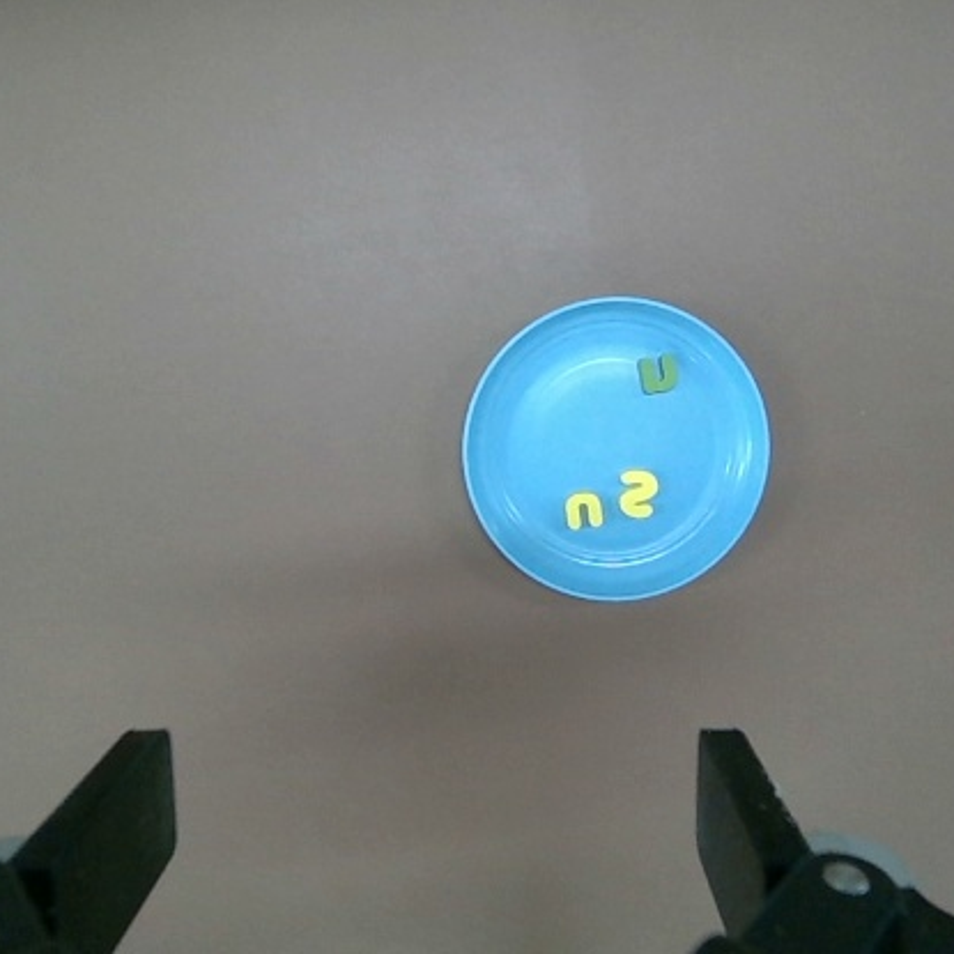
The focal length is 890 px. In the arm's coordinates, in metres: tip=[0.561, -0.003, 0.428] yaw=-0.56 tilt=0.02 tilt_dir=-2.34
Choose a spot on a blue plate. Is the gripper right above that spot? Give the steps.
Blue plate: at (511, 483)
Spot straight below the gripper: (482, 440)
Error right in the picture: about 0.018 m
Error up in the picture: about -0.030 m
Picture right, in the arm's axes = (cos(yaw), sin(yaw)) = (cos(-0.56), sin(-0.56)) = (0.847, -0.531)
Picture up, in the arm's axes = (-sin(yaw), cos(yaw)) = (0.531, 0.847)
Move = error right * picture right + error up * picture up = 0.018 * (0.847, -0.531) + (-0.030) * (0.531, 0.847) = (-0.001, -0.035) m
New position = tip + move = (0.561, -0.003) + (-0.001, -0.035) = (0.560, -0.038) m
Distance to move = sqrt((-0.001)^2 + (-0.035)^2) = 0.035 m
Lined up (within 0.02 m)? 0.035 >= 0.02, so no
